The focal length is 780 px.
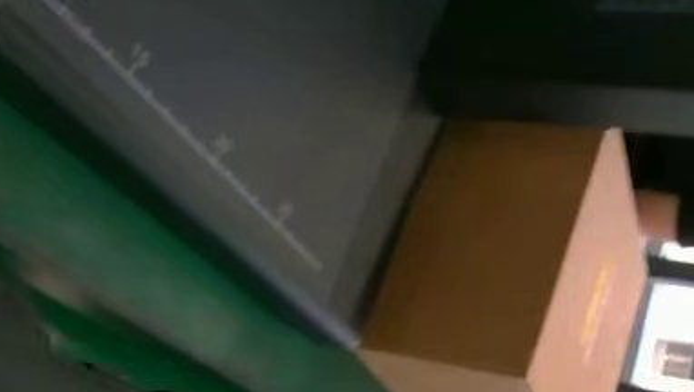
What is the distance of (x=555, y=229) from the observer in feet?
1.520

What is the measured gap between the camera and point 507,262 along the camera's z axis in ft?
1.510

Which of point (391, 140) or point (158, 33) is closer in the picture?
point (158, 33)

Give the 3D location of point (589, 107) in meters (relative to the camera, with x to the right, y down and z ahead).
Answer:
(0.132, -0.049, 0.417)

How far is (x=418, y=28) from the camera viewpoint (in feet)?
1.488

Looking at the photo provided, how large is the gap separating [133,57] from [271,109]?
7.4cm

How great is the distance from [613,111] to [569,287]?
0.118m

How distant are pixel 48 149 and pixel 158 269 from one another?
0.233 ft

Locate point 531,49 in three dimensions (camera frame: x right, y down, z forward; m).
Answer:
(0.103, -0.081, 0.433)

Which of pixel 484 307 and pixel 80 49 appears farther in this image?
pixel 484 307

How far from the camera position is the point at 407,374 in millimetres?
480

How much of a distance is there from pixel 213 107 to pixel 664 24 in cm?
23.6

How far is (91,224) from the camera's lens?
0.333 metres

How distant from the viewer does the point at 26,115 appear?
0.306 metres

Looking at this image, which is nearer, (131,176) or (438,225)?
(131,176)

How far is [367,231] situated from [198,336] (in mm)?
106

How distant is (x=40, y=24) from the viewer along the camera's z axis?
27.0 cm

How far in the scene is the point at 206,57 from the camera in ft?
1.069

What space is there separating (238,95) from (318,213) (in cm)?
7.7

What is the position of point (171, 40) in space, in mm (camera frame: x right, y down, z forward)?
(-61, -56, 312)

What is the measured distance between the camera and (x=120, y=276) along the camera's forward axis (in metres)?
0.345
